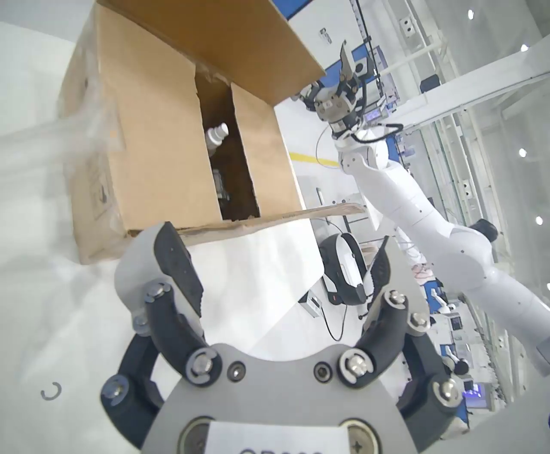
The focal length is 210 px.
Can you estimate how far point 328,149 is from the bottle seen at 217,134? approx 361.2 centimetres
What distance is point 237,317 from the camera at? Around 41.7 centimetres.
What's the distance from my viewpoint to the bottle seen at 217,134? The depth is 30.0 centimetres.
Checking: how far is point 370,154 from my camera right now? 44.4 centimetres or so.
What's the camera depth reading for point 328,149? Roughly 357.7 centimetres.
